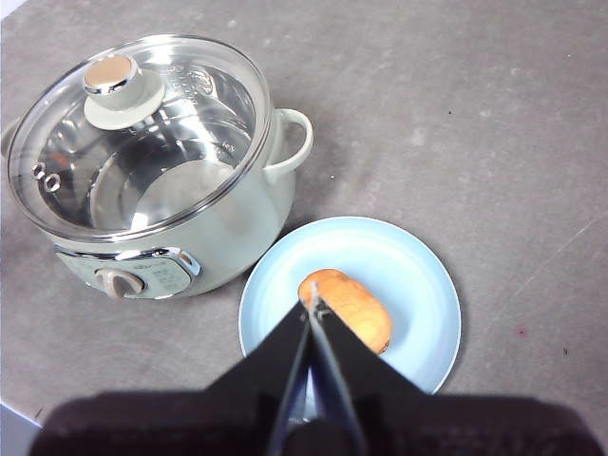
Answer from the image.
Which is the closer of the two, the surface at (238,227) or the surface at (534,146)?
The surface at (238,227)
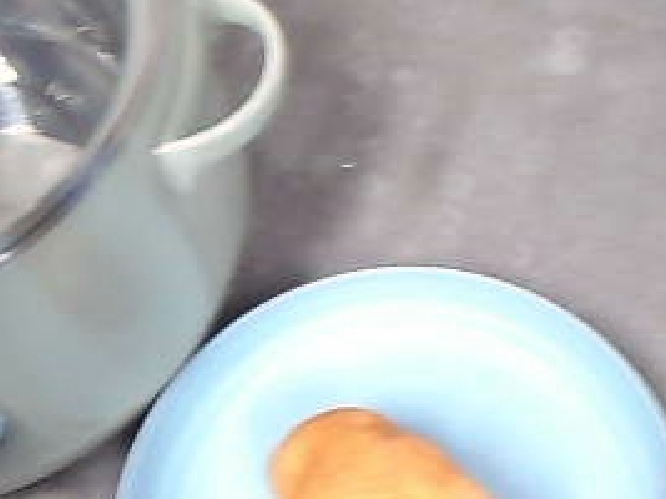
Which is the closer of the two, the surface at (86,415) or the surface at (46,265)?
The surface at (46,265)
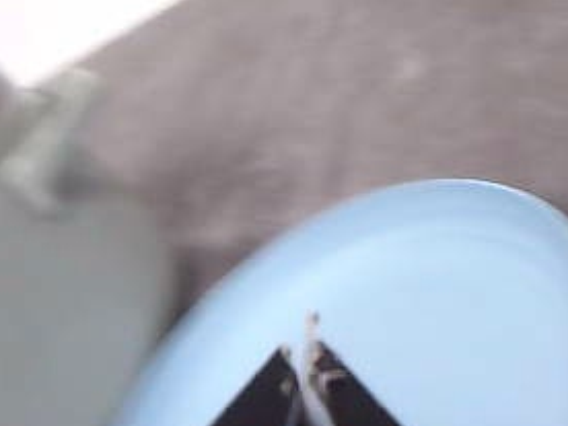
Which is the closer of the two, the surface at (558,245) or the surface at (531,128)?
The surface at (558,245)
